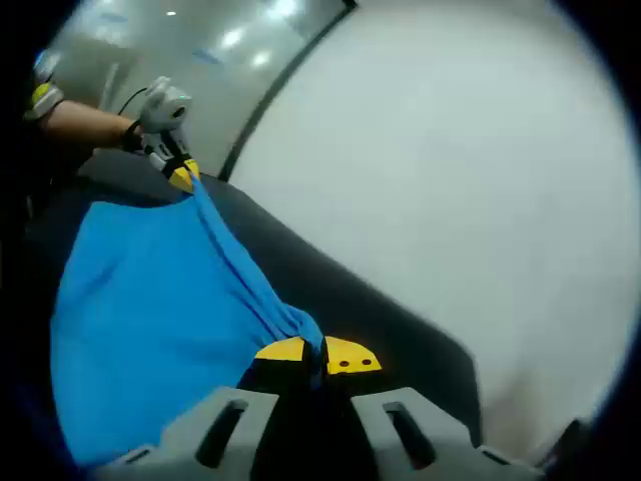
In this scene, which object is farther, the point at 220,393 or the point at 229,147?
the point at 229,147

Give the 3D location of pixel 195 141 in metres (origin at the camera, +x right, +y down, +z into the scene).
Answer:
(-0.619, -0.494, 0.854)

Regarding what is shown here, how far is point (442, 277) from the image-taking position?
448 millimetres

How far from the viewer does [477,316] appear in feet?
1.24

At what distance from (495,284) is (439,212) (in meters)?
0.23

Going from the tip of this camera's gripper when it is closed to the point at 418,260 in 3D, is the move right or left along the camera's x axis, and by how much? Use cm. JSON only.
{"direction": "right", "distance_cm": 23.7}

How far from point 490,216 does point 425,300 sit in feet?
0.86

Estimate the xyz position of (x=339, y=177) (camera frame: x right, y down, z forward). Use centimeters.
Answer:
(6.4, -19.9, 65.9)

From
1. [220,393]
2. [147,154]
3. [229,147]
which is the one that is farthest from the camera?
[229,147]

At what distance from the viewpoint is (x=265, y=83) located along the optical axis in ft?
3.14

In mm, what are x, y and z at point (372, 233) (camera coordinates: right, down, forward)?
(148, -17, 579)

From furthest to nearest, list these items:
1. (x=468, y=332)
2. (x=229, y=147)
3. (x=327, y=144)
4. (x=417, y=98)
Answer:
(x=229, y=147) → (x=327, y=144) → (x=417, y=98) → (x=468, y=332)

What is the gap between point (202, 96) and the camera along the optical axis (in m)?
0.76

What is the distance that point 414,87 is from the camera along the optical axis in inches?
19.15

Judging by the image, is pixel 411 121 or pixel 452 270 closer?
pixel 452 270

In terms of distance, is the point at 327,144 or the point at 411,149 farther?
the point at 327,144

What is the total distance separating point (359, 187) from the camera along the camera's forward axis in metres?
0.61

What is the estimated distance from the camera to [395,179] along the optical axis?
1.763 feet

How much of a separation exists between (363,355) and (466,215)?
18.73 inches

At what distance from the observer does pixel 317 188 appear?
2.340 feet

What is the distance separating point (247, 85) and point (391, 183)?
0.98 metres

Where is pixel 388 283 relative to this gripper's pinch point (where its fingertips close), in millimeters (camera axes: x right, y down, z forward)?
(174, 61, 413)

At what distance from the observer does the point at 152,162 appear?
240 mm

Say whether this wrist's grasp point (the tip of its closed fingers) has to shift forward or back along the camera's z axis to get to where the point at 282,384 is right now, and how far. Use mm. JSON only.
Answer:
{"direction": "back", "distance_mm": 64}

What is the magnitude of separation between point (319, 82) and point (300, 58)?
0.35 metres

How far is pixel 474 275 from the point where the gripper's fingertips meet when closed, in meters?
0.44

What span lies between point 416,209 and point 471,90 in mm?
414
